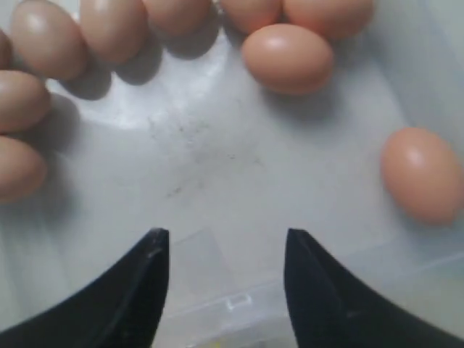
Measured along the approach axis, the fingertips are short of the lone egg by 7.5 cm.
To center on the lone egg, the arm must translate right.
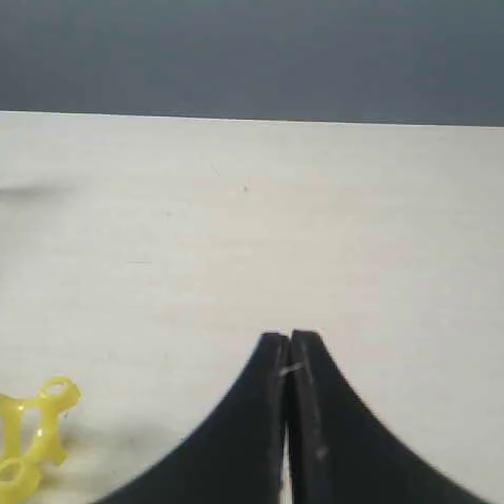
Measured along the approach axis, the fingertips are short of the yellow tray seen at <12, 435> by 12.9 cm.
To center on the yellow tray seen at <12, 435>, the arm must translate left.
